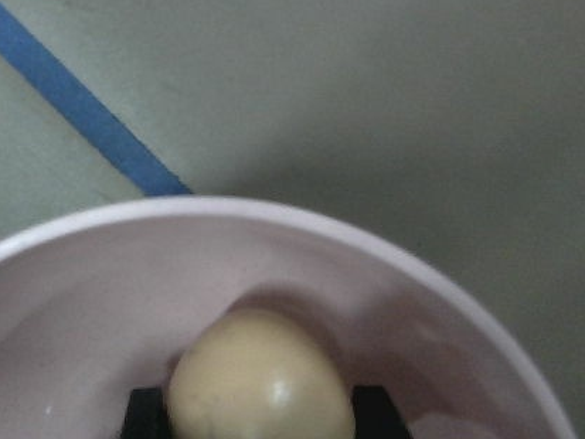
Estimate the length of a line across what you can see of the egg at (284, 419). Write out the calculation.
Real size ≈ 4.0 cm
Edge pixels: (170, 419), (353, 419)
Size in the image = 353 - 170 = 183 px
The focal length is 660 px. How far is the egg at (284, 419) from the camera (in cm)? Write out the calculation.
Depth = focal length · real size / size in the image = 660 · 4.0 / 183 = 14.4 cm
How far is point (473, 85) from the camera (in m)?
0.181
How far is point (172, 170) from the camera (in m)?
0.179
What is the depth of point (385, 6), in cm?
17.9
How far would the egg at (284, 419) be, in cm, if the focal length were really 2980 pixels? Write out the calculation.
Depth = focal length · real size / size in the image = 2980 · 4.0 / 183 = 65.1 cm
